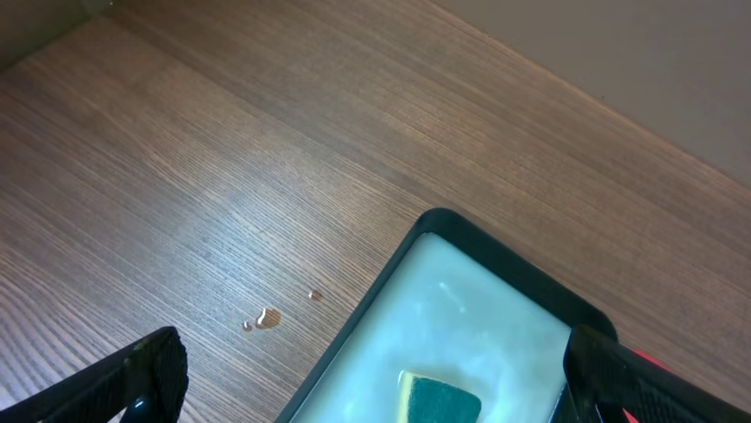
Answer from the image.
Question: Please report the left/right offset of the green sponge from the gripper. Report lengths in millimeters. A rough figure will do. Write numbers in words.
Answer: forty-two millimetres to the right

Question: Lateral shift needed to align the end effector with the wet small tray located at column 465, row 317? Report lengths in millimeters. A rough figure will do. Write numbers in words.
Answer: seventy-six millimetres to the right

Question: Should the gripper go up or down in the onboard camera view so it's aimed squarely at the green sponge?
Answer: down

